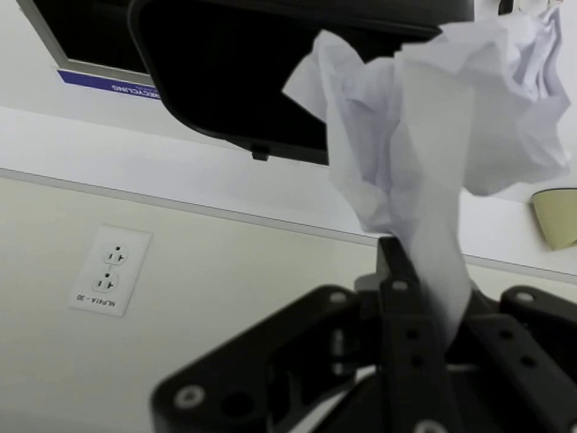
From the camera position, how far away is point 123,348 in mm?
611

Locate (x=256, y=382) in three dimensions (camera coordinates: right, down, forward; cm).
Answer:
(-0.7, 3.4, 9.2)

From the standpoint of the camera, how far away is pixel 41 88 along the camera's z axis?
0.64 m

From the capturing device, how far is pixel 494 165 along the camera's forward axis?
5.82 inches

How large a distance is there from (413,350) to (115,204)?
664 mm

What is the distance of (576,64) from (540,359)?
0.43 metres

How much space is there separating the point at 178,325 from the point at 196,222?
6.08 inches

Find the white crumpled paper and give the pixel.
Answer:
[428,120]

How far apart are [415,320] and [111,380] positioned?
59.2 centimetres

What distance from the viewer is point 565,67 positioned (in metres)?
0.41

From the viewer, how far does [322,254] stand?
66.5cm

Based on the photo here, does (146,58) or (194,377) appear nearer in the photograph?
(194,377)

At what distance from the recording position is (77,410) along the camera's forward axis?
0.58m

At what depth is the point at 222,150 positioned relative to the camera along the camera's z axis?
70.5 cm

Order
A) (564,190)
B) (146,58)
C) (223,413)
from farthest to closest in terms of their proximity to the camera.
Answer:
1. (564,190)
2. (146,58)
3. (223,413)

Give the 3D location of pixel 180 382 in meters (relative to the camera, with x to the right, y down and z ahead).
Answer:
(-0.022, 0.034, 0.091)

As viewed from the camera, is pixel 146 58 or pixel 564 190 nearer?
pixel 146 58

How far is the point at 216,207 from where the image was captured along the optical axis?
0.68 meters
